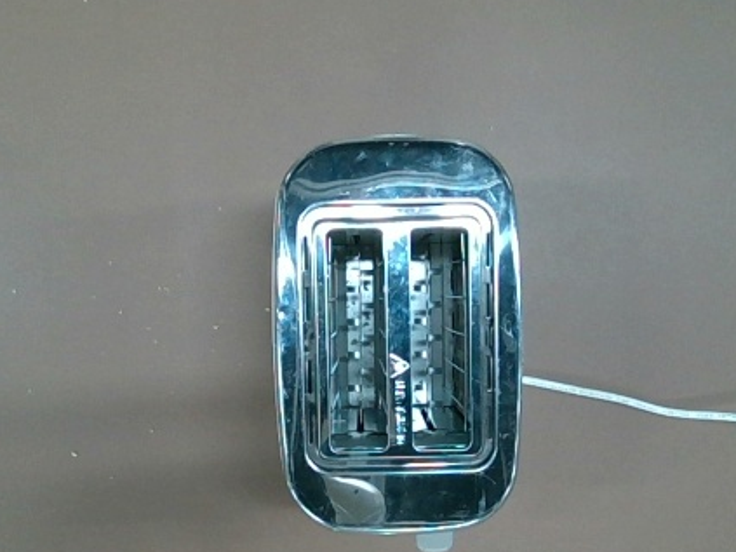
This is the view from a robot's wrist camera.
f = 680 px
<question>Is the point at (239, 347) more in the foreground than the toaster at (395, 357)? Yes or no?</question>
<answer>no</answer>
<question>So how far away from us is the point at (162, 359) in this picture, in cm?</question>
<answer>~59.6 cm</answer>
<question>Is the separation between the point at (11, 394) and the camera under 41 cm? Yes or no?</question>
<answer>no</answer>
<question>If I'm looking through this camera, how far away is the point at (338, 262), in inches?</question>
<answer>~17.7 in</answer>
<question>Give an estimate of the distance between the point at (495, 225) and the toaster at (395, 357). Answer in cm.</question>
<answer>~10.2 cm</answer>
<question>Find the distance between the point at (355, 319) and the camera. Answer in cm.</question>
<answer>~45.0 cm</answer>
